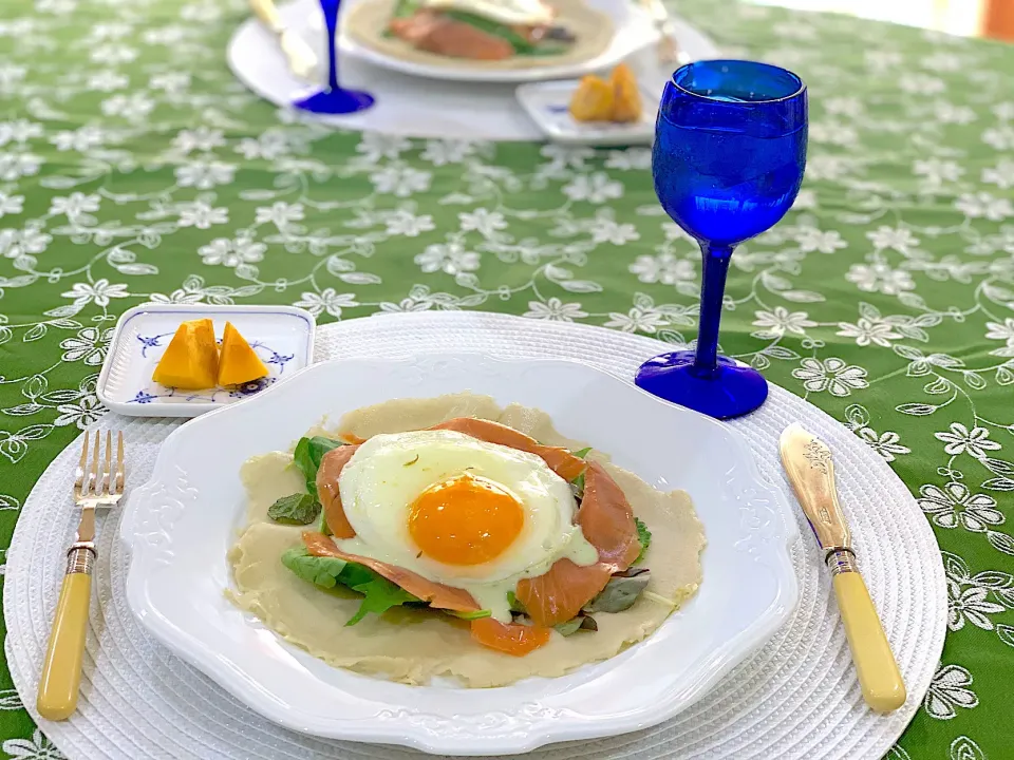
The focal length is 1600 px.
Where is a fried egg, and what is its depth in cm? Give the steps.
Position in the image: (461, 512)
Edges: (338, 480), (594, 548)
Apparent size = √((594 − 338)² + (548 − 480)²) = 265 px
Actual size ≈ 10.5 cm
Distance from the camera = focal length × actual size ÷ apparent size = 1600 × 10.5 ÷ 265 = 63.4 cm
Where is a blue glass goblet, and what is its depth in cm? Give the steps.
Position in the image: (724, 206)
Edges: (698, 409), (739, 63)
Apparent size = √((739 − 698)² + (409 − 63)²) = 348 px
Actual size ≈ 16.0 cm
Distance from the camera = focal length × actual size ÷ apparent size = 1600 × 16.0 ÷ 348 = 73.6 cm
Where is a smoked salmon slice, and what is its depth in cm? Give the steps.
Position in the image: (396, 575)
Edges: (303, 537), (479, 609)
Apparent size = √((479 − 303)² + (609 − 537)²) = 190 px
Actual size ≈ 7.3 cm
Distance from the camera = focal length × actual size ÷ apparent size = 1600 × 7.3 ÷ 190 = 61.5 cm
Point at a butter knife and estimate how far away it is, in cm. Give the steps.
Position in the image: (842, 567)
Edges: (793, 423), (890, 710)
Apparent size = √((890 − 793)² + (710 − 423)²) = 303 px
Actual size ≈ 12.7 cm
Distance from the camera = focal length × actual size ÷ apparent size = 1600 × 12.7 ÷ 303 = 67.1 cm
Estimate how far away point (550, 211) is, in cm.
100.6
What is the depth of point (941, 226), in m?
1.007
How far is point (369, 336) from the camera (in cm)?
83.3
